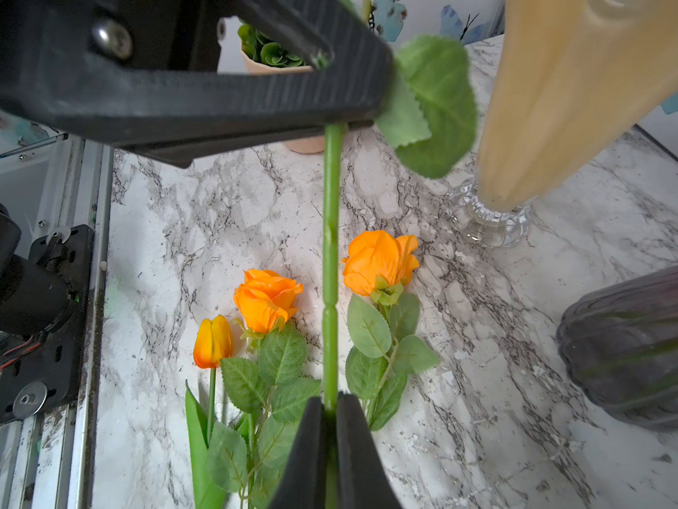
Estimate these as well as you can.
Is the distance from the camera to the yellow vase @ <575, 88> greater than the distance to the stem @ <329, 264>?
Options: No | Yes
Yes
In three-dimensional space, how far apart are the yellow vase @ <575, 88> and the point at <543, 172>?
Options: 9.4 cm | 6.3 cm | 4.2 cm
6.3 cm
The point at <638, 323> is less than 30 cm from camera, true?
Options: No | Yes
Yes
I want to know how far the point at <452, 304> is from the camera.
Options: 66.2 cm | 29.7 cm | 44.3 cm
29.7 cm
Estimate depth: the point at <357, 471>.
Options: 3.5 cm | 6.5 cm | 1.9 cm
6.5 cm
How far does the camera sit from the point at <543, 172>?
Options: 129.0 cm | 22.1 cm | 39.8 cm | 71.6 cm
22.1 cm
